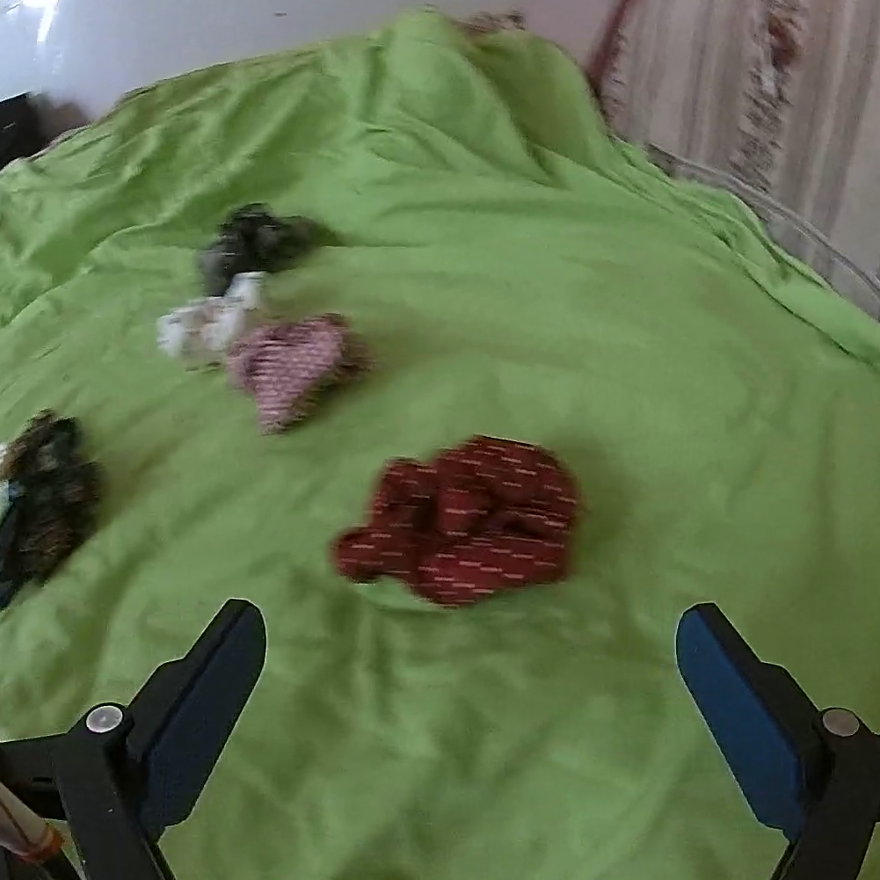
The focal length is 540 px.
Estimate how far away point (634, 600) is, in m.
0.20
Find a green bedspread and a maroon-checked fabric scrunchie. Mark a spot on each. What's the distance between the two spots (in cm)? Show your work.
Green bedspread: pixel (497, 794), depth ≈ 14.5 cm
Maroon-checked fabric scrunchie: pixel (468, 524), depth ≈ 19.9 cm
Gap in the image plane ≈ 8.1 cm
Depth gap = 19.9 − 14.5 = 5.4 cm
Total distance = √(gap in the image plane² + depth gap²) = √(8.1² + 5.4²) = 9.7 cm
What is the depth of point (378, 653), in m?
0.19
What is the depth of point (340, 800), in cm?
14.8
